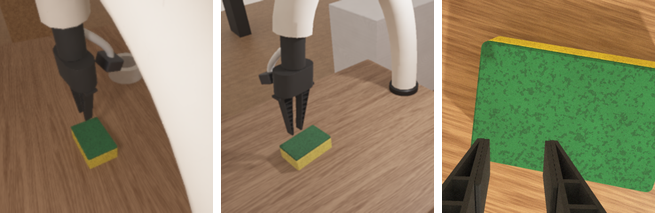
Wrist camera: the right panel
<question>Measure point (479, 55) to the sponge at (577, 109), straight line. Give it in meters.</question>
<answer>Close to 0.077 m.</answer>
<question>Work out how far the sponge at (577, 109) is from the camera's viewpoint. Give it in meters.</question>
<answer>I'd estimate 0.162 m.</answer>
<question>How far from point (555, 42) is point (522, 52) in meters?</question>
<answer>That's roughly 0.042 m.</answer>
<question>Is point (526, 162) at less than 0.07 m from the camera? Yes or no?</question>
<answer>no</answer>
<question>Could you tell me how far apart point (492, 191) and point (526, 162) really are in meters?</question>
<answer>Roughly 0.068 m in a straight line.</answer>
